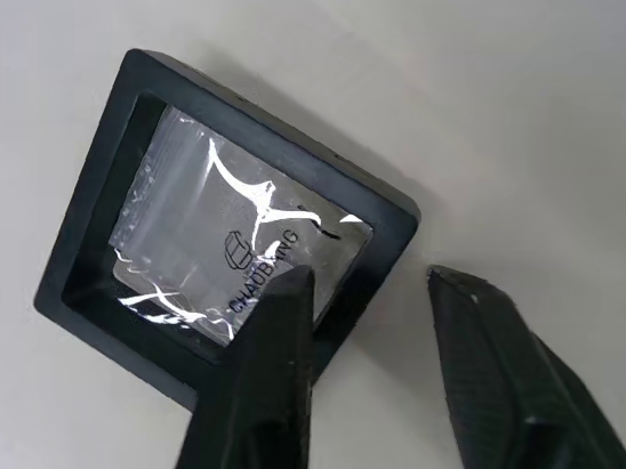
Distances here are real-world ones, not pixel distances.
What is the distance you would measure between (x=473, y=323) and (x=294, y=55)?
6.9 cm

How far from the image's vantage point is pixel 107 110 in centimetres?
8.9

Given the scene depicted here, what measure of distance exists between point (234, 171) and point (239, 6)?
0.04m

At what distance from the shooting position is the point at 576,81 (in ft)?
0.28

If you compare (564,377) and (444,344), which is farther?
(444,344)

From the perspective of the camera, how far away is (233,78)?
0.11 metres

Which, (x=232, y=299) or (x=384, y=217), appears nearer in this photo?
(x=384, y=217)

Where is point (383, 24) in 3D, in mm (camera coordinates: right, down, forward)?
(15, -44, 94)

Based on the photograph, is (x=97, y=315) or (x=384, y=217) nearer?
(x=384, y=217)

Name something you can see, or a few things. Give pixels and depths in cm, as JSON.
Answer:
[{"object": "display case", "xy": [194, 244], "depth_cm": 10.3}]

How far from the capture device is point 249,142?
0.09 meters

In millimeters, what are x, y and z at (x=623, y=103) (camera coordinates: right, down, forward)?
(60, -25, 84)

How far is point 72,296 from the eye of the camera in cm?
10.7

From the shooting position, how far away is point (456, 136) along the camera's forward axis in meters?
0.09

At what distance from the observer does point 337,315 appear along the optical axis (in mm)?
89

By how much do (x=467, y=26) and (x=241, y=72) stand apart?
1.99 inches

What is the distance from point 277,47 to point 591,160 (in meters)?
0.07

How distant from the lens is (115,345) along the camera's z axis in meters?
0.11
